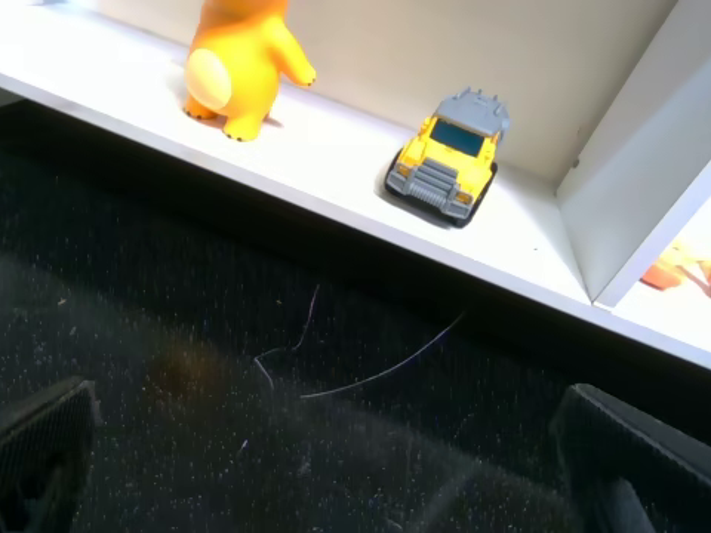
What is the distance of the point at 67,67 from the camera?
34.6cm

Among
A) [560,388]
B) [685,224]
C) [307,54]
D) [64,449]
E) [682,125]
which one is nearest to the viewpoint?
[64,449]

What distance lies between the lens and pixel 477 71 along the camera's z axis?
42.3 cm

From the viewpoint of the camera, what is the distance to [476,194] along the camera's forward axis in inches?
11.86

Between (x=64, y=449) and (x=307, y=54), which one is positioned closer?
(x=64, y=449)

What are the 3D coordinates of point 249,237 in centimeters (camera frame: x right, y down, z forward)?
(-9.1, -2.5, 40.1)

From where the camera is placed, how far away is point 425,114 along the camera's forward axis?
45.2 cm

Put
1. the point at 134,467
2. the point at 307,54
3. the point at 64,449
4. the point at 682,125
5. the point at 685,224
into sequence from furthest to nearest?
the point at 307,54 → the point at 682,125 → the point at 685,224 → the point at 134,467 → the point at 64,449

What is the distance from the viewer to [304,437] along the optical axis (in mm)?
269

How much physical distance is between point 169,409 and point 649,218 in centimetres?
28.6

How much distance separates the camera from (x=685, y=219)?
0.891 ft

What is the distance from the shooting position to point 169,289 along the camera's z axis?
322 mm

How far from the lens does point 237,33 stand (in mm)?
294

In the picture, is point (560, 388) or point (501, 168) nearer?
point (560, 388)

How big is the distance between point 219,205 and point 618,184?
1.007 ft

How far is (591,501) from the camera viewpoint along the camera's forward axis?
9.3 cm

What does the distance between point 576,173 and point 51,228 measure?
0.418m

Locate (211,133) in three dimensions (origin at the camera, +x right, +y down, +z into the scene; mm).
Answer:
(-102, -93, 328)

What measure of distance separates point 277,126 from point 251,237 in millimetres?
94

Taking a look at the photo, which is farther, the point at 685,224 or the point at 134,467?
the point at 685,224

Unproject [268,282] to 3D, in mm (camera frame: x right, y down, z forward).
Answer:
(-67, 12, 364)

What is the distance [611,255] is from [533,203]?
112mm

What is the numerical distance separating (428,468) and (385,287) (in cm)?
16.1
